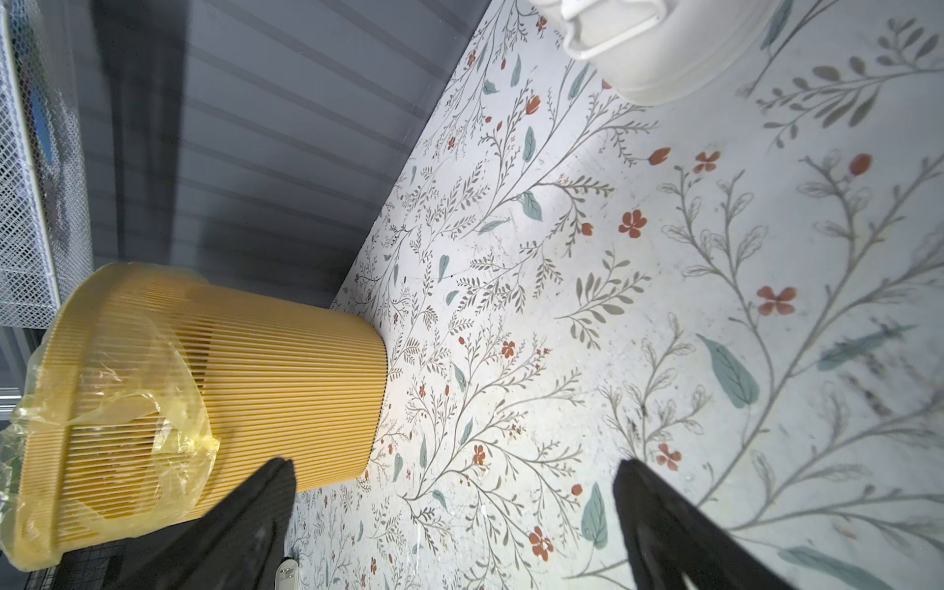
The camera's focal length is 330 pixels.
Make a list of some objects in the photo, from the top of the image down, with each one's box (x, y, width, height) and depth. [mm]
white plastic container: [531, 0, 249, 105]; 165 mm
yellow ribbed trash bin: [0, 263, 387, 306]; 283 mm

